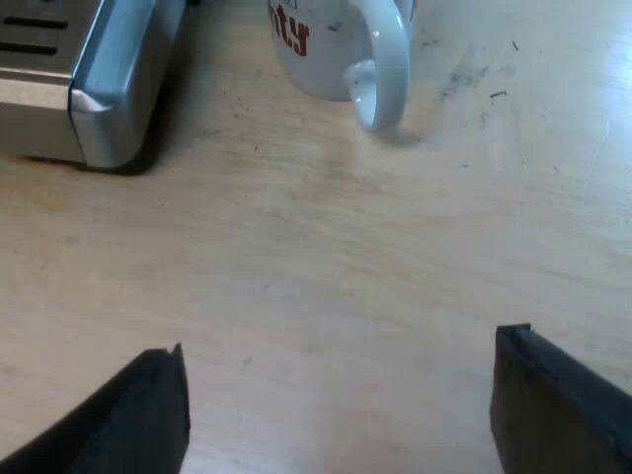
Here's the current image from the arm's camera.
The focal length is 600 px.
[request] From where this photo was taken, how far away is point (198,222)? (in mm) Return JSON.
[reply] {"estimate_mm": 325}
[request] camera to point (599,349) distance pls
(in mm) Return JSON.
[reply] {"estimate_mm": 294}
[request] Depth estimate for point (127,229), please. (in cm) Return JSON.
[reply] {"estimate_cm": 32.4}
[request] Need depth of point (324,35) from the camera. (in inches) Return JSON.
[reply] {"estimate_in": 11.9}
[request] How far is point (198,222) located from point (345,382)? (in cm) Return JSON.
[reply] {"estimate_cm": 11.5}
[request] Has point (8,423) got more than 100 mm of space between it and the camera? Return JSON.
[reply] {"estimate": true}
